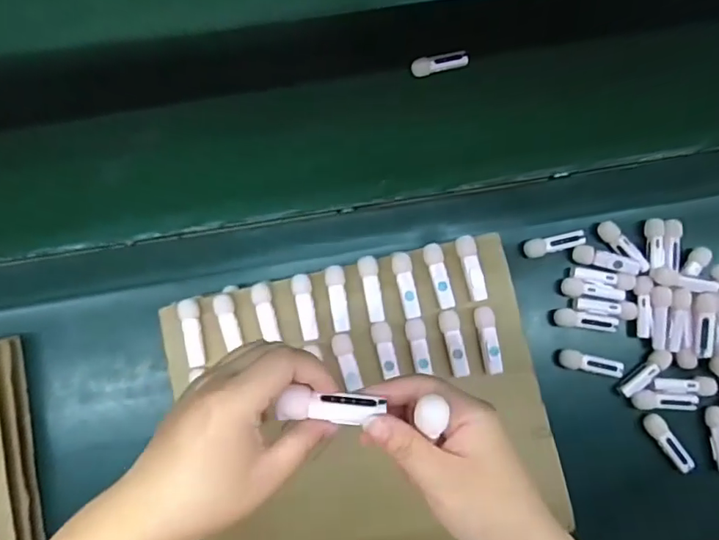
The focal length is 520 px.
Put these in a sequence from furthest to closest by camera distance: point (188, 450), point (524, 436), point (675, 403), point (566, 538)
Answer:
point (675, 403) → point (524, 436) → point (566, 538) → point (188, 450)

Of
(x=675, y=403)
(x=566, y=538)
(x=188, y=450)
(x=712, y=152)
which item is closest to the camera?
(x=188, y=450)

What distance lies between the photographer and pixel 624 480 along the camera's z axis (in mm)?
575

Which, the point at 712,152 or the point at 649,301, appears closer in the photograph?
the point at 649,301

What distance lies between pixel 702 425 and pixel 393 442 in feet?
1.438

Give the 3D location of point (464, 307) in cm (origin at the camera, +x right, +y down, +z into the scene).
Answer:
(10.3, 3.7, 52.0)

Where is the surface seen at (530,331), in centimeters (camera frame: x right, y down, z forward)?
(18.6, 6.8, 57.5)

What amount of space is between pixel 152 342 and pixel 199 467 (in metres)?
0.325

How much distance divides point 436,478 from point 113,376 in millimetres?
402

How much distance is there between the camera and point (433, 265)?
1.700ft

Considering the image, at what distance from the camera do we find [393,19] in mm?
599

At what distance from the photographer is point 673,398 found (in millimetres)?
559

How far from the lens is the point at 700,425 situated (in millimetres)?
562

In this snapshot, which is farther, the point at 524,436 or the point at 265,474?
the point at 524,436

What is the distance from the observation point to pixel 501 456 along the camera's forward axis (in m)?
0.295

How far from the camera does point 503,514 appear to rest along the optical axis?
0.923ft

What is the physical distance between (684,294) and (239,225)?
0.484m

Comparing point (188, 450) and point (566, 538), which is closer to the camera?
point (188, 450)

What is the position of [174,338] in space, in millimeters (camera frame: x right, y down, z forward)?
(-181, 67, 506)

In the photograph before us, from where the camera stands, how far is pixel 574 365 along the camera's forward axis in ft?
1.834

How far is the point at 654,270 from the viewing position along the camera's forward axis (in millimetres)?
566

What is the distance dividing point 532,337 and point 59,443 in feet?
1.711

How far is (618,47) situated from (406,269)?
0.408m
